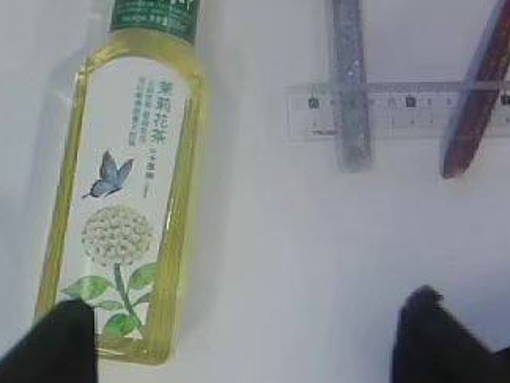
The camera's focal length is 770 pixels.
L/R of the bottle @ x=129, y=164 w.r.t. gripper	left
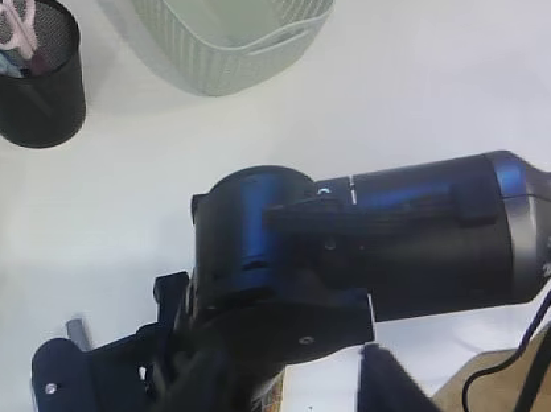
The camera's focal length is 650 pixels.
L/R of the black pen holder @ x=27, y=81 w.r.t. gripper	left
